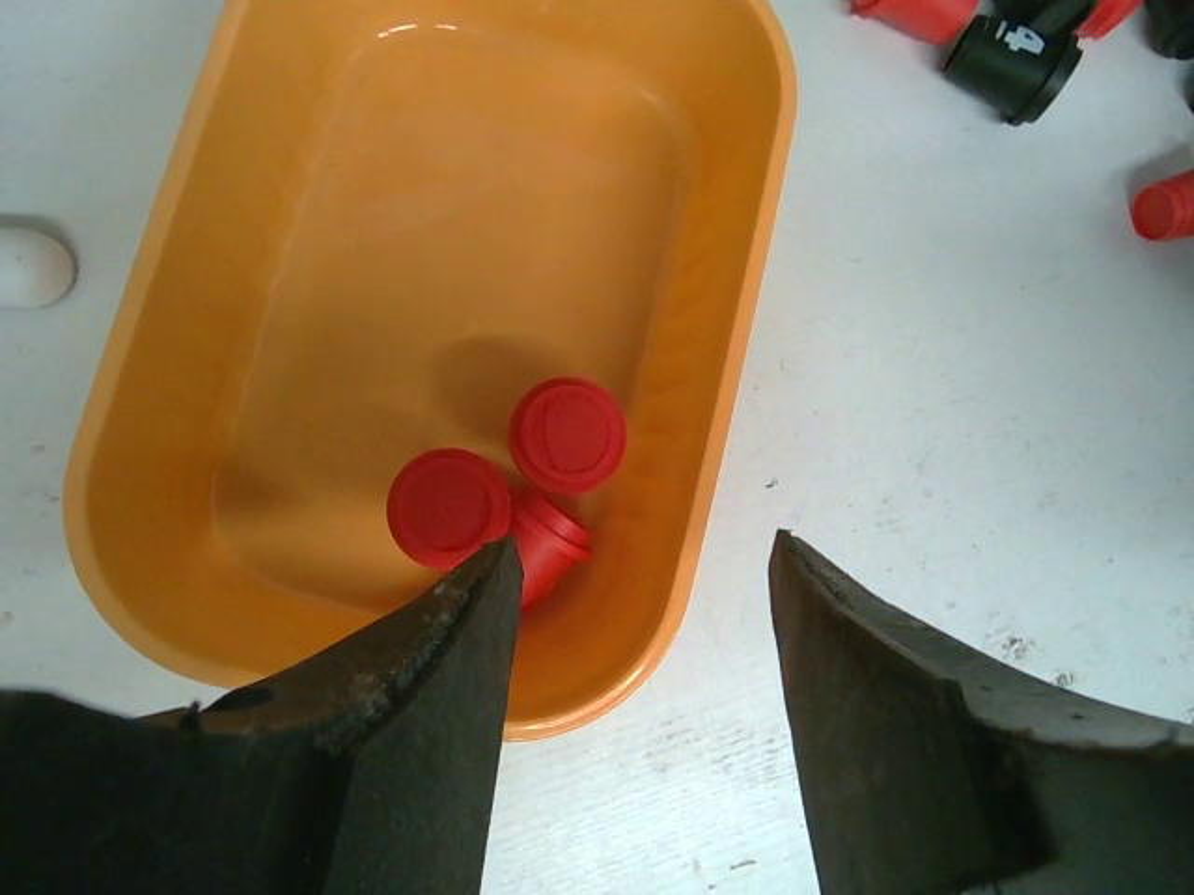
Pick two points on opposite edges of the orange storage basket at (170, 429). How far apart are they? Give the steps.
Actual size ≈ 16.5 cm
Edge pixels: (135, 266), (735, 395)
Size in the image = √((735 - 135)² + (395 - 266)²) = 614 px
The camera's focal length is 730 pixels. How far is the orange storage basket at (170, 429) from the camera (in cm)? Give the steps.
Distance from the camera = focal length × actual size / size in the image = 730 × 16.5 / 614 = 19.6 cm
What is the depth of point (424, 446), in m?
0.26
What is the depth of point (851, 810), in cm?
9.1
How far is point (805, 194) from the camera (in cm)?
29.4
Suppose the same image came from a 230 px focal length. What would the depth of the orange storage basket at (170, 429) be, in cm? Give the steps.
Distance from the camera = focal length × actual size / size in the image = 230 × 16.5 / 614 = 6.2 cm
